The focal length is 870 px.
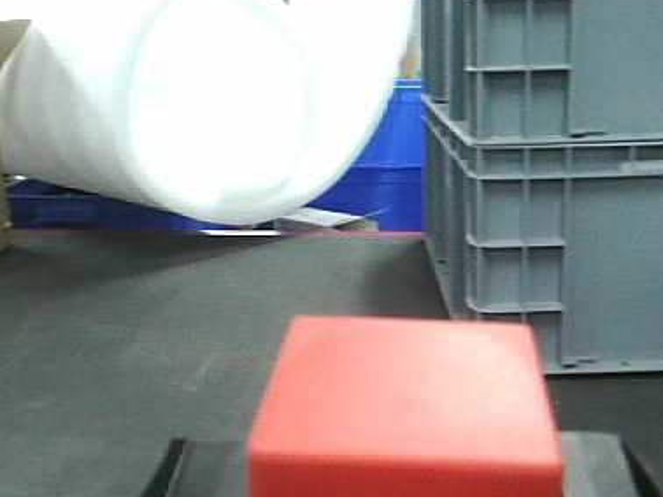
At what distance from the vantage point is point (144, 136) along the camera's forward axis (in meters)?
1.236

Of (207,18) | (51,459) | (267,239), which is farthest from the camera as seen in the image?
(267,239)

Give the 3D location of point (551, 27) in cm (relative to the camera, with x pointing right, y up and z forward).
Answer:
(19.7, 19.8, 77.3)

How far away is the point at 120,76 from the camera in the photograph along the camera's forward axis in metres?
1.204

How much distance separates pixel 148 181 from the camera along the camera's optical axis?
1.248 m

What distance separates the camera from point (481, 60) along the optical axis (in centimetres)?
77.7

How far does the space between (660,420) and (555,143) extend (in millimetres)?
266

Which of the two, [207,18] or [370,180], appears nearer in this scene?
[207,18]

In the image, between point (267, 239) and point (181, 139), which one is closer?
point (181, 139)

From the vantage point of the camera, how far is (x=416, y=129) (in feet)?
5.683

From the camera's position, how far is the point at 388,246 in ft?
4.493

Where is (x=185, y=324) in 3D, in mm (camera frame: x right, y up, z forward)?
(-175, -91, 1065)

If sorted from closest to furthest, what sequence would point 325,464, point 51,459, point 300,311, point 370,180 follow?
1. point 325,464
2. point 51,459
3. point 300,311
4. point 370,180

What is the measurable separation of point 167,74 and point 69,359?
1.521ft

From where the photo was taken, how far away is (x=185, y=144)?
4.195ft

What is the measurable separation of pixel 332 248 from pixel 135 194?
0.308 metres

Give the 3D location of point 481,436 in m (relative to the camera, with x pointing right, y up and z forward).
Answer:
(0.016, -0.020, 0.090)

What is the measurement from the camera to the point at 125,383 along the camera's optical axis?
89.3 cm

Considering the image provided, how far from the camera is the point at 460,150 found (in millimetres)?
889

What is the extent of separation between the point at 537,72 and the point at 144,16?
0.614m

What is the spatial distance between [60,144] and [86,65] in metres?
0.148

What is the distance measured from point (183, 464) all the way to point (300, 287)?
1.082 meters
